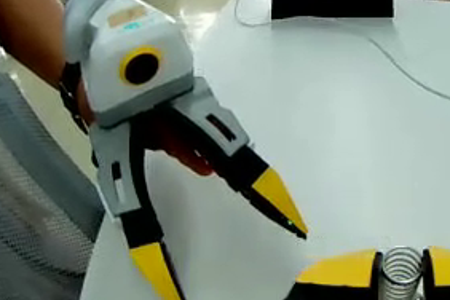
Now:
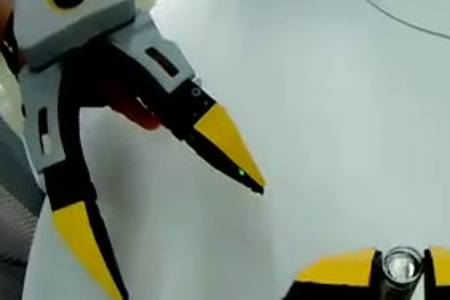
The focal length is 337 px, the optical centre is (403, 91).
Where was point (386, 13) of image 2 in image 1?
[407, 74]
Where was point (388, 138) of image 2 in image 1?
[403, 194]
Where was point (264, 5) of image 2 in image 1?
[297, 58]
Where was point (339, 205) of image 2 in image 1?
[361, 247]
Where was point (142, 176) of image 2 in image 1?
[196, 212]
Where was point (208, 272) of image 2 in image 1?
[255, 293]
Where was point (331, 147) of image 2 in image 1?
[356, 200]
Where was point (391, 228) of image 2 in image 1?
hidden
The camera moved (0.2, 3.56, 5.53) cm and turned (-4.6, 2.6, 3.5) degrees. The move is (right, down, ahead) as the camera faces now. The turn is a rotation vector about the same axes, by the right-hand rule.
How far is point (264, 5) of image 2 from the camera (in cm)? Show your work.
Same point in image 1: (297, 58)
Lens distortion: too large to triangulate
Depth ~ 39.4 cm
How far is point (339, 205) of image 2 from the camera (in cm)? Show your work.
Same point in image 1: (361, 247)
Lens distortion: too large to triangulate
Depth ~ 19.6 cm
